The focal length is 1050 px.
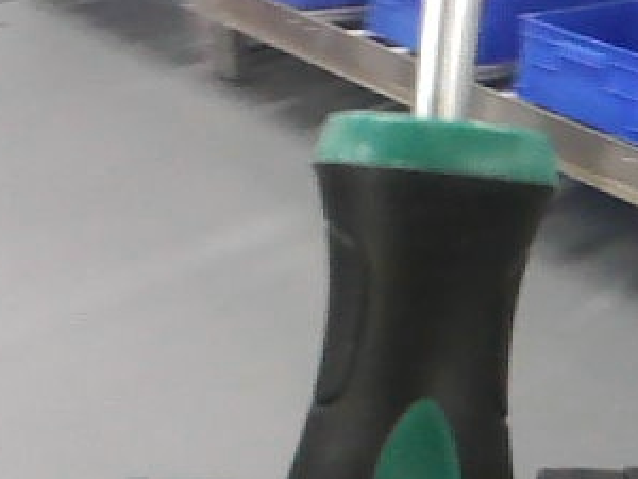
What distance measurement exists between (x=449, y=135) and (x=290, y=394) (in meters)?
1.761

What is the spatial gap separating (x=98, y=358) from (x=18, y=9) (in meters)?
1.972

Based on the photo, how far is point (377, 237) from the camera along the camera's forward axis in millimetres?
109

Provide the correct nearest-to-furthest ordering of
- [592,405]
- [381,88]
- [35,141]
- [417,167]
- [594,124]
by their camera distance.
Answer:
[417,167] → [592,405] → [594,124] → [381,88] → [35,141]

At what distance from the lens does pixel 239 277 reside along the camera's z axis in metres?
2.168

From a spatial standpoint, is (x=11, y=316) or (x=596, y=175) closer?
(x=596, y=175)

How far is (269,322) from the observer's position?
203.1 centimetres

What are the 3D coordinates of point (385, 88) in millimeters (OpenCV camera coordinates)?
(144, -324, 2262)

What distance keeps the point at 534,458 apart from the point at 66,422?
78.5cm

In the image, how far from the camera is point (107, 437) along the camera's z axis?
1761mm

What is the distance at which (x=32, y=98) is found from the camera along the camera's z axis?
9.661 feet

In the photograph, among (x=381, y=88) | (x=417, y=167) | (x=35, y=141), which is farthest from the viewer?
(x=35, y=141)

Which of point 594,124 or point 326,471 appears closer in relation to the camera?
point 326,471

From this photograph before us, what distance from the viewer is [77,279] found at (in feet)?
7.125

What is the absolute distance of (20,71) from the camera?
3112 millimetres

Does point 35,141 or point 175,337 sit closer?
point 175,337

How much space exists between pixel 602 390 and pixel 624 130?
472mm

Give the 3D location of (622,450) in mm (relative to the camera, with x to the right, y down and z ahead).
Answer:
(499, 347, 1693)

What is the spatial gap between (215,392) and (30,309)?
1.509ft

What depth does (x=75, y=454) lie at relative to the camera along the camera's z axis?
68.19 inches

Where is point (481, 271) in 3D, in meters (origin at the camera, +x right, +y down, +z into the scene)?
(0.017, 0.003, 0.111)

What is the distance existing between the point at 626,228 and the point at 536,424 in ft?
2.344

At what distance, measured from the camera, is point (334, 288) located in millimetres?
114
